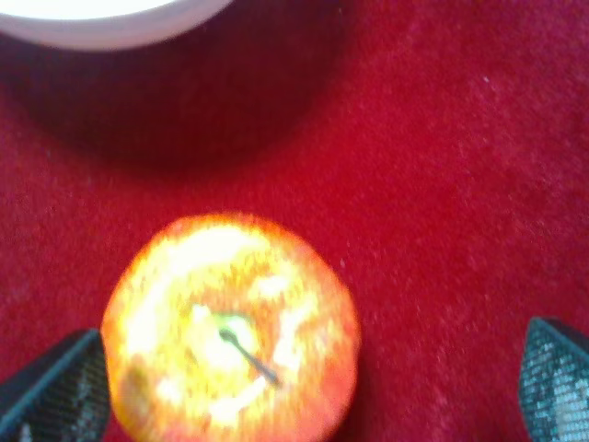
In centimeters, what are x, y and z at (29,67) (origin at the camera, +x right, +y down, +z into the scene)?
(-9.7, -5.8, 20.6)

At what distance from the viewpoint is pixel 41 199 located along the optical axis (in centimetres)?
20.1

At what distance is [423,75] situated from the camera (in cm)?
22.8

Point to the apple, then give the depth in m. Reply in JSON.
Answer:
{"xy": [231, 332], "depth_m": 0.143}

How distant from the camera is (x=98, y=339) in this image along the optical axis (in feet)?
0.374

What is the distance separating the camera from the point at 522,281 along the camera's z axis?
223 millimetres

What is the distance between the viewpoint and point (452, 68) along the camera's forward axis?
23.0 centimetres

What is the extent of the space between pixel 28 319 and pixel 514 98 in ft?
0.678

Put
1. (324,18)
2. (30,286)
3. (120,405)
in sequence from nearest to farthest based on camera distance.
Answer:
(120,405) → (30,286) → (324,18)

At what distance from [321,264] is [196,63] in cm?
10.9

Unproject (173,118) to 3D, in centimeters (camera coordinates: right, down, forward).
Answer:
(-4.5, -4.1, 21.1)

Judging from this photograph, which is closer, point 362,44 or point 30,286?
point 30,286

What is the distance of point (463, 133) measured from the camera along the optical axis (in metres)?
0.227

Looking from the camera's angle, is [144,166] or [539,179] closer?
[144,166]

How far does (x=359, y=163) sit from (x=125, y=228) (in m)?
0.092

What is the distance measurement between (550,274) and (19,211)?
20.4 cm

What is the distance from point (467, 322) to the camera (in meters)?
0.217

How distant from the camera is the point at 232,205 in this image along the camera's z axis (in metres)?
0.209
